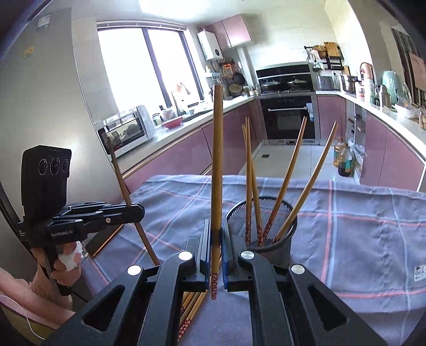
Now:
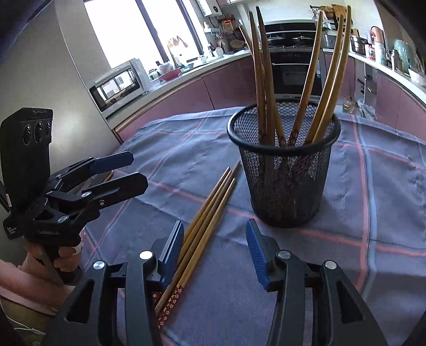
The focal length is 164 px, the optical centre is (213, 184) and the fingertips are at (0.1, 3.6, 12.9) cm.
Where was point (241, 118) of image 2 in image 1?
[233, 212]
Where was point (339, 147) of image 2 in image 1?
[312, 217]
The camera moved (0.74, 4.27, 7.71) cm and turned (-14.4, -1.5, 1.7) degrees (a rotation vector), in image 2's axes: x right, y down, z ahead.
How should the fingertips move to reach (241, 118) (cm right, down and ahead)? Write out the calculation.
In image 1: (233, 212)
Lens distortion: too large to triangulate
Depth by eye ≈ 13.3 cm
Right of the camera ≈ 2.4 cm
Down from the camera ≈ -5.7 cm
Offset = (right, down, depth) - fingertips = (2.4, -5.7, 13.3) - (0.1, 3.6, 12.9) = (2.3, -9.3, 0.4) cm
Between the fingers? no
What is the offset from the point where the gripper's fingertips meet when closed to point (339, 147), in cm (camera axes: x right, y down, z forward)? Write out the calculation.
In image 1: (312, 217)
Lens distortion: too large to triangulate
Depth by eye ≈ 17.9 cm
Right of the camera ≈ 17.9 cm
Down from the camera ≈ -5.3 cm
Offset = (right, down, depth) - fingertips = (17.9, -5.3, 17.9) - (0.1, 3.6, 12.9) = (17.8, -8.9, 5.0) cm
Between the fingers? no
